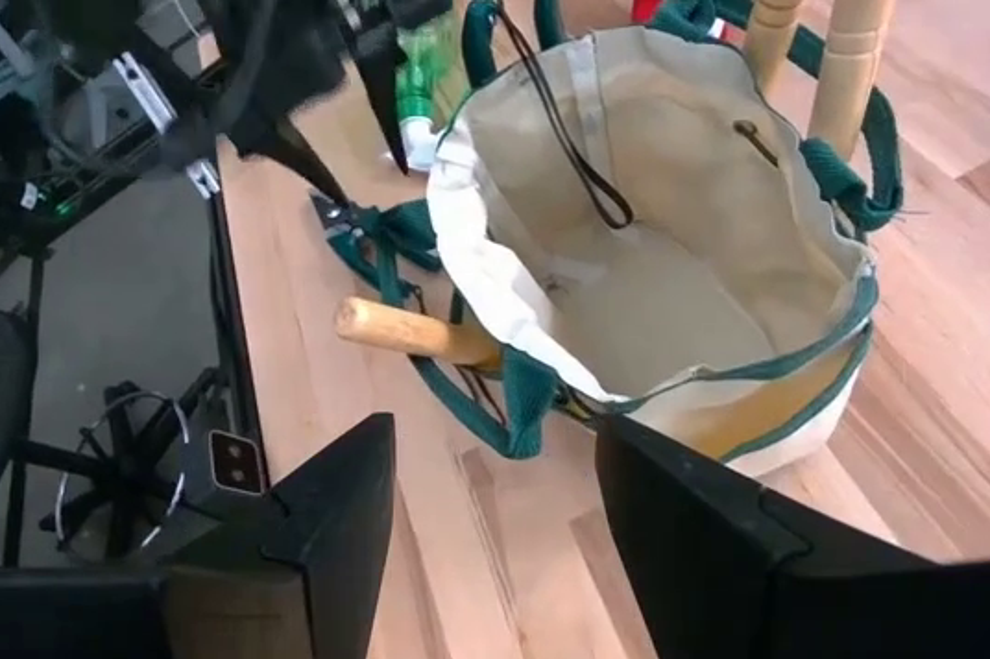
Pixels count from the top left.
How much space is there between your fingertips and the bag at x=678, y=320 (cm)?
about 26.7 centimetres
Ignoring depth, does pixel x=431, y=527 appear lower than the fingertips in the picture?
yes
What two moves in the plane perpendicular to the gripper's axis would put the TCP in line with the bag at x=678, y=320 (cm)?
right: 12.2 centimetres / down: 5.9 centimetres
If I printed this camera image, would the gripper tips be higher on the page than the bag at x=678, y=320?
no
